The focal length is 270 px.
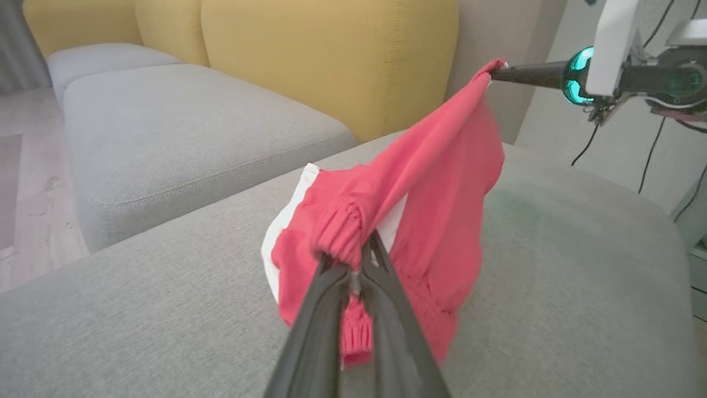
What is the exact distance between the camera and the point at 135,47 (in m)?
1.572

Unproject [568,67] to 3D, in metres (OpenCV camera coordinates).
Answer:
(0.202, -0.135, 0.245)

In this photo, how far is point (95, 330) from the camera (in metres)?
0.190

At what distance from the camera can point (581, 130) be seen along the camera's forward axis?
85.6 centimetres

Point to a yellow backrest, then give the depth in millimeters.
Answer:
[331,60], 718 millimeters

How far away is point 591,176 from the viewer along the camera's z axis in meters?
0.448

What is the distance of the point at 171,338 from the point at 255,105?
0.619m

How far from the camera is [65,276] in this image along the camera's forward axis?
0.239 meters

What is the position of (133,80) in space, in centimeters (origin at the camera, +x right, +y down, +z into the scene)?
(-72.4, -42.9, 85.6)

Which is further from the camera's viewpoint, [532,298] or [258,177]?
[258,177]

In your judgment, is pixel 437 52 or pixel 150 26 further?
pixel 150 26

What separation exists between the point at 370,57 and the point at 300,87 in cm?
29.6

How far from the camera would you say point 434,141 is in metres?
0.134

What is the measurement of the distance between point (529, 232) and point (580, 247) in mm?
56

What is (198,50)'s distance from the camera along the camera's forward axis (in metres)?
1.277

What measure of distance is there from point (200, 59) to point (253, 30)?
56.6 centimetres

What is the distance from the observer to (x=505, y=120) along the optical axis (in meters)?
0.799
